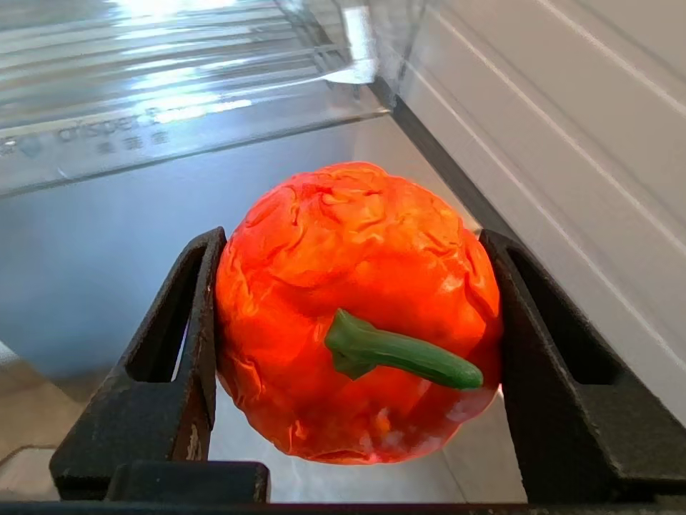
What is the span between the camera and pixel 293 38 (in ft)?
1.763

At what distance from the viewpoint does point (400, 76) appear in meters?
0.443

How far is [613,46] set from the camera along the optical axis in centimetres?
25.7

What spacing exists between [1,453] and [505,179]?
117.2cm

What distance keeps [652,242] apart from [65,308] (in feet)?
2.625

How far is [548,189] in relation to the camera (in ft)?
1.094

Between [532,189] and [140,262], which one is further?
[140,262]

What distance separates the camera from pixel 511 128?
0.344 metres

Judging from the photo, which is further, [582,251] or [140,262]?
[140,262]

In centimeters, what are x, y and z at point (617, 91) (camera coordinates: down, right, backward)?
(-9.1, 15.0, -26.4)

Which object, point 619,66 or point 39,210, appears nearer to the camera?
point 619,66

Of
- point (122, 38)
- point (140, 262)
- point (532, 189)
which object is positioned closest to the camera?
point (532, 189)

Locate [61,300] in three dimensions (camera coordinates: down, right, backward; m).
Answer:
(0.070, -0.454, -0.725)

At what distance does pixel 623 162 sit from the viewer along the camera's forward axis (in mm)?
277

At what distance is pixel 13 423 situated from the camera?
101.2 cm

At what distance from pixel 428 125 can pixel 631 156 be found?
0.626 feet

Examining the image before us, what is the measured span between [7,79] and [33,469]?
87.3 cm

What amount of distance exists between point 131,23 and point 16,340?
57.1 centimetres

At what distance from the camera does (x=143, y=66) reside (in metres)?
0.517

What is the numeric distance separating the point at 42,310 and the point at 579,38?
2.614 ft

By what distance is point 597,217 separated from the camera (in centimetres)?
30.6

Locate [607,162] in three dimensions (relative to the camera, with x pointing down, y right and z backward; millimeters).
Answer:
(-57, 156, -287)

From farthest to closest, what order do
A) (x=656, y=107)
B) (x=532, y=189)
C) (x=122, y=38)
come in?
(x=122, y=38)
(x=532, y=189)
(x=656, y=107)
